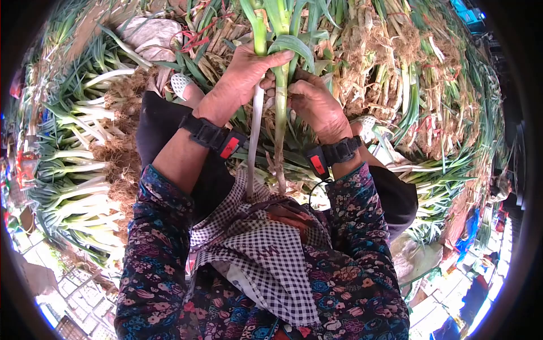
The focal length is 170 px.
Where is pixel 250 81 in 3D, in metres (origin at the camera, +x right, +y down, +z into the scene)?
(-0.019, -0.119, 0.223)

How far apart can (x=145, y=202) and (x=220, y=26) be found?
76.1 cm

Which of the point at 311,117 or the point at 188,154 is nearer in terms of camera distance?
the point at 188,154

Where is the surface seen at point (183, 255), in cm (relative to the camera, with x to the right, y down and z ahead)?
(-14.5, 16.1, 25.7)

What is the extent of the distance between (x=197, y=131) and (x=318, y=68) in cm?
47.3

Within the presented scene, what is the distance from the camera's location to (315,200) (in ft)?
2.39

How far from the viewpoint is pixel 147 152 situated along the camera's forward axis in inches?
10.04

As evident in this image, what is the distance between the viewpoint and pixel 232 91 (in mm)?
220

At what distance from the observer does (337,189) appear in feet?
1.00

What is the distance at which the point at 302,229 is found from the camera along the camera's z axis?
333 millimetres

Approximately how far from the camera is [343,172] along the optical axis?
0.29m

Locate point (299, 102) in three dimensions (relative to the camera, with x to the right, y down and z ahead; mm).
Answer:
(65, -117, 303)

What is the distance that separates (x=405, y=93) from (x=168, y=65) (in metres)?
1.11

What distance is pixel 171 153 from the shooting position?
0.23m

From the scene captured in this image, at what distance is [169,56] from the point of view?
22.95 inches

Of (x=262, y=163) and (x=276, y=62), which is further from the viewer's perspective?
(x=262, y=163)

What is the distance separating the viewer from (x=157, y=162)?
233mm

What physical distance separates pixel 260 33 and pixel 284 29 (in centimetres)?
3.7

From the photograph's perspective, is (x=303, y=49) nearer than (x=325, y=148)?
Yes

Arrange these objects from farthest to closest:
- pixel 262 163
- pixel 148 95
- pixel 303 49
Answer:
pixel 262 163, pixel 148 95, pixel 303 49

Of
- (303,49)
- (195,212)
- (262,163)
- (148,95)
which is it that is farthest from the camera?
(262,163)

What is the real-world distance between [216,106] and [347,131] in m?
0.21

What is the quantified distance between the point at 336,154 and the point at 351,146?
0.03 metres
